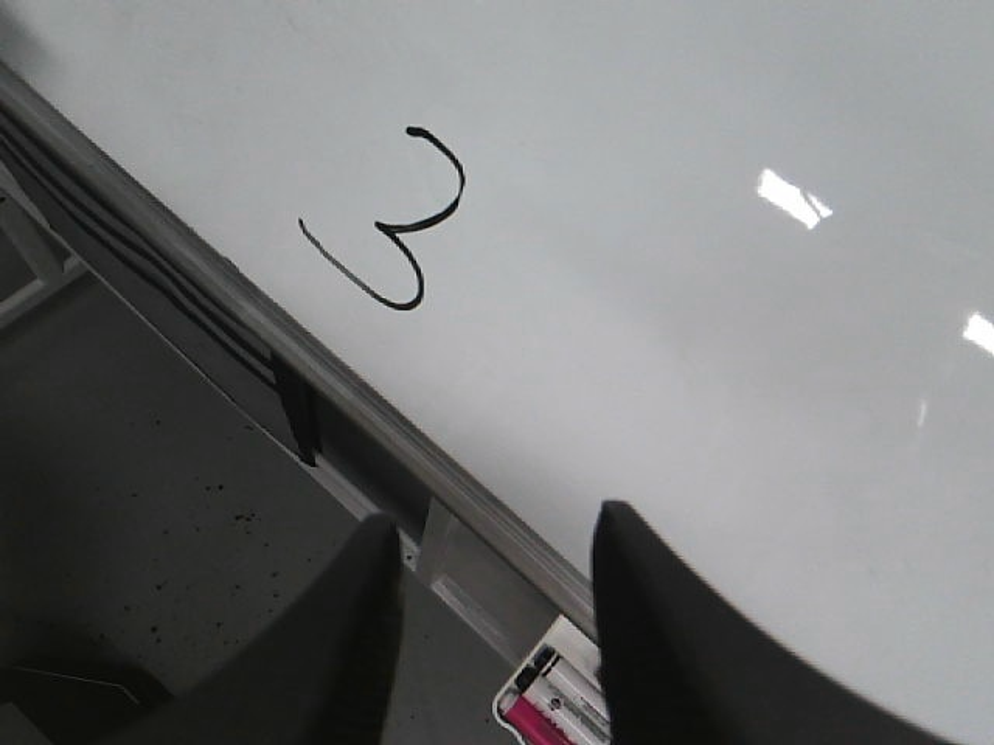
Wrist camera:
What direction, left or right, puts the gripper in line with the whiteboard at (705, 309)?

right

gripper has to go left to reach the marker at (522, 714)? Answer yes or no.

no

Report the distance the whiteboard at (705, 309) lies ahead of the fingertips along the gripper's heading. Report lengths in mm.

165 mm

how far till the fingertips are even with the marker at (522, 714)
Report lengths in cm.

24.1 cm

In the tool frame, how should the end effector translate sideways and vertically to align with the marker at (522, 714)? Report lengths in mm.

14 mm to the right and 276 mm down

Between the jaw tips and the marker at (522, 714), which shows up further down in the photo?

the marker at (522, 714)

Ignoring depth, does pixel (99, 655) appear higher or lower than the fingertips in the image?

lower

